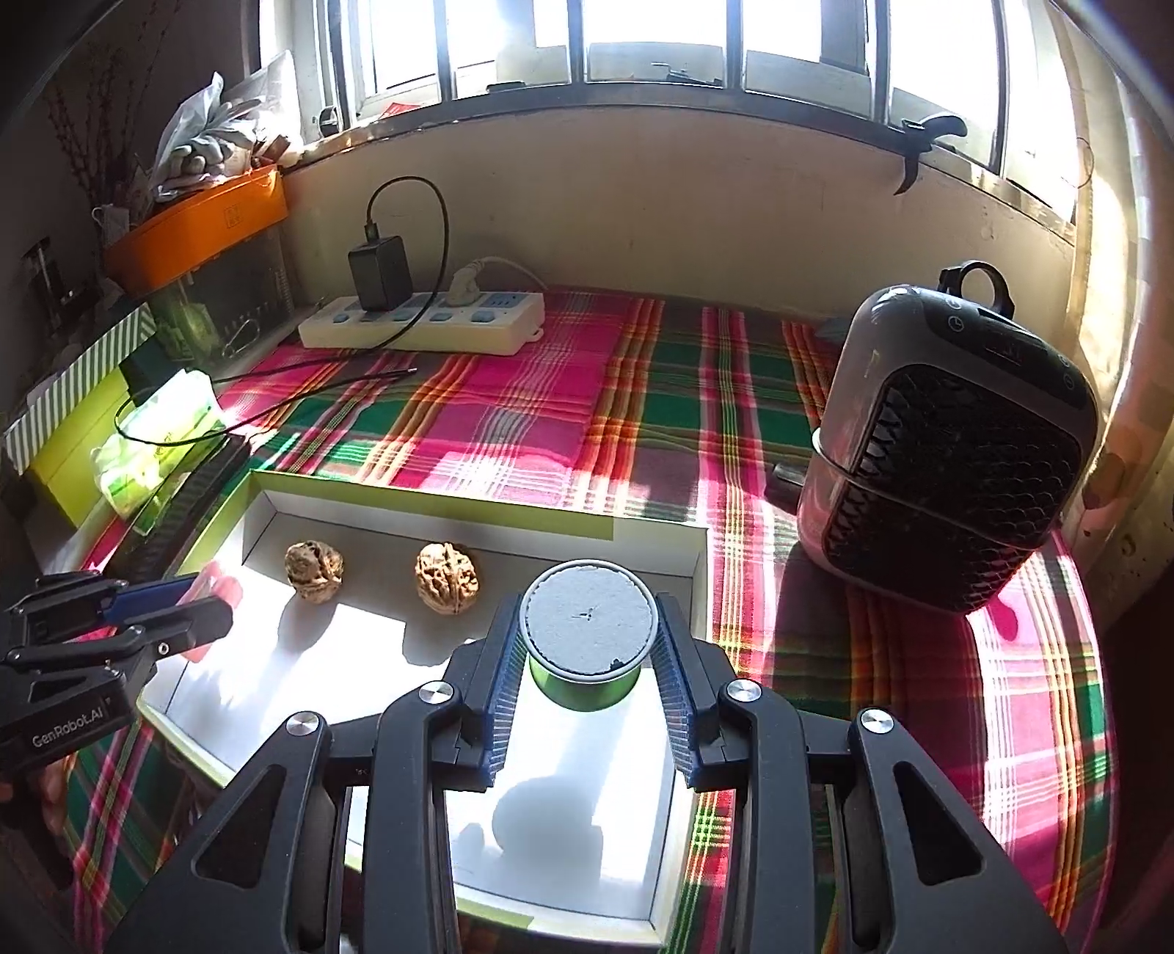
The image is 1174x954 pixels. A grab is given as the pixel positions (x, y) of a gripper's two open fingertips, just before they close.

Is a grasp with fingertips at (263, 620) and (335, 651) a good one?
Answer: No

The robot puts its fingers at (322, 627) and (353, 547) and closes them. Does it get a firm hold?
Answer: Yes

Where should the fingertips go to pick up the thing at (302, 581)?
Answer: [[288, 614], [361, 552]]

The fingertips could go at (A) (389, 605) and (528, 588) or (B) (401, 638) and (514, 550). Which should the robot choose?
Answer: A

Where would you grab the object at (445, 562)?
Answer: [[395, 564], [525, 619]]

